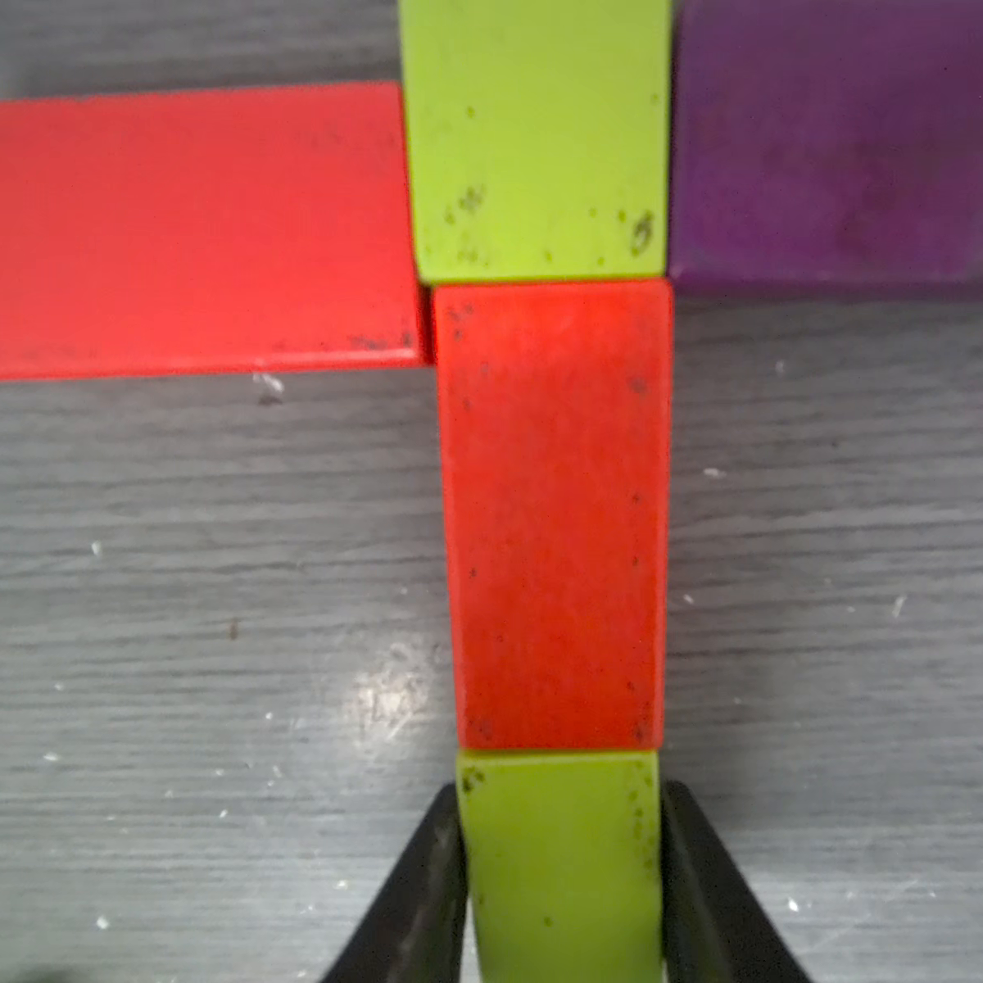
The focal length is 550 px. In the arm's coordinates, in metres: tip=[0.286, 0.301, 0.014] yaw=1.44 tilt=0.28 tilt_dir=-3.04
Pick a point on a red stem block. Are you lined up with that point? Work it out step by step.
Red stem block: pixel (552, 512)
Going straight down, the gripper lands at: (573, 809)
Error right in the picture ≈ -0.002 m
Error up in the picture ≈ 0.053 m
Picture right, in the arm's axes = (cos(yaw), sin(yaw)) = (cos(1.44), sin(1.44)) = (0.130, 0.991)
Picture up, in the arm's axes = (-sin(yaw), cos(yaw)) = (-0.991, 0.130)
Move = error right × picture right + error up × picture up = -0.002 × (0.130, 0.991) + 0.053 × (-0.991, 0.130) = (-0.053, 0.005) m
New position = tip + move = (0.286, 0.301) + (-0.053, 0.005) = (0.233, 0.306) m
Length of the move = √((-0.053)² + 0.005²) = 0.053 m
Lined up (within 0.02 m)? 0.053 ≥ 0.02, so no
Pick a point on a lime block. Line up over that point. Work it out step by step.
Lime block: pixel (556, 816)
Going straight down, the gripper lands at: (573, 809)
Error right in the picture ≈ -0.002 m
Error up in the picture ≈ 0.013 m
Picture right, in the arm's axes = (cos(yaw), sin(yaw)) = (cos(1.44), sin(1.44)) = (0.130, 0.991)
Picture up, in the arm's axes = (-sin(yaw), cos(yaw)) = (-0.991, 0.130)
Move = error right × picture right + error up × picture up = -0.002 × (0.130, 0.991) + 0.013 × (-0.991, 0.130) = (-0.013, 0.000) m
New position = tip + move = (0.286, 0.301) + (-0.013, 0.000) = (0.273, 0.301) m
Length of the move = √((-0.013)² + 0.000²) = 0.013 m
Lined up already (within 0.02 m)? 0.013 < 0.02, so yes
